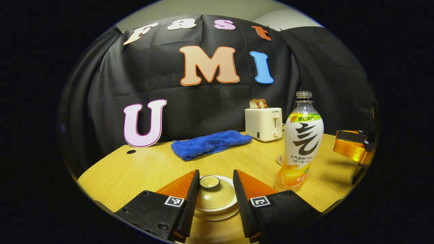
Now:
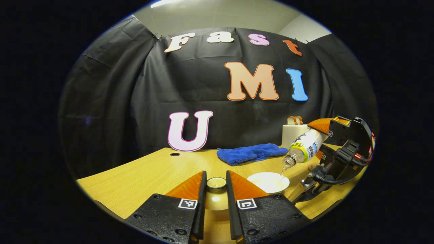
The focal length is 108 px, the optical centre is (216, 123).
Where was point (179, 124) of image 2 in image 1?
[133, 118]
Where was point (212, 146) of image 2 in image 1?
[170, 138]
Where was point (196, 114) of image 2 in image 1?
[149, 105]
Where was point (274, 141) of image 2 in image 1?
[235, 127]
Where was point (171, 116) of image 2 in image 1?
[125, 109]
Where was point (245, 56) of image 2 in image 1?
[205, 39]
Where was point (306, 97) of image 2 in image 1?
[271, 80]
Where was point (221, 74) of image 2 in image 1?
[176, 60]
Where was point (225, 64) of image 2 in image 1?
[181, 49]
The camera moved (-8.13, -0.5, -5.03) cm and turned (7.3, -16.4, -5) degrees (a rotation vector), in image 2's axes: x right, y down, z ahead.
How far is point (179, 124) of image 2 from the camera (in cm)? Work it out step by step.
Same point in image 1: (133, 118)
Lens distortion: too large to triangulate
Depth by eye ~ 66.3 cm
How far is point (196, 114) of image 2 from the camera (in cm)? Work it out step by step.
Same point in image 1: (149, 105)
Lens distortion: too large to triangulate
Depth by eye ~ 68.0 cm
